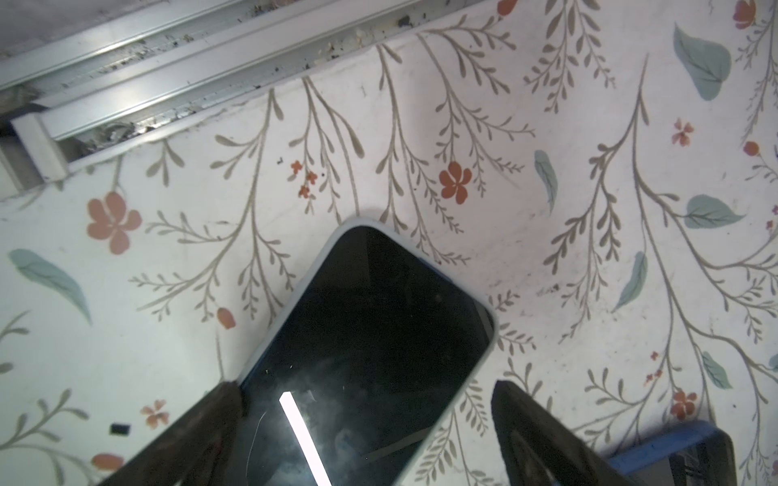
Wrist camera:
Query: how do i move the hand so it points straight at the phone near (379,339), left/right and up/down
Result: Approximately 0.6 cm right and 1.3 cm up.
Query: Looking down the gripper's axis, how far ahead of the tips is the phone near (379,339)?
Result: Estimated 1.2 cm.
